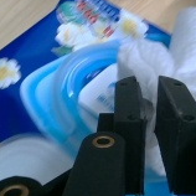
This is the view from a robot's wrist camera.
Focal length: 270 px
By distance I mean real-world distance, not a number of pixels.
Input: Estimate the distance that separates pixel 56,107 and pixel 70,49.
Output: 44 millimetres
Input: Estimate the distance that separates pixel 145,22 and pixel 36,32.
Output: 76 millimetres
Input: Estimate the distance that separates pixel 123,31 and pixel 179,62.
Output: 67 millimetres
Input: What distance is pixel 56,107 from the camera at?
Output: 162 millimetres
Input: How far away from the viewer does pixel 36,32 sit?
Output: 184 millimetres
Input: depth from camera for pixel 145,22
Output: 187 millimetres
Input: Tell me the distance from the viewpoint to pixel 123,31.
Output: 187 millimetres
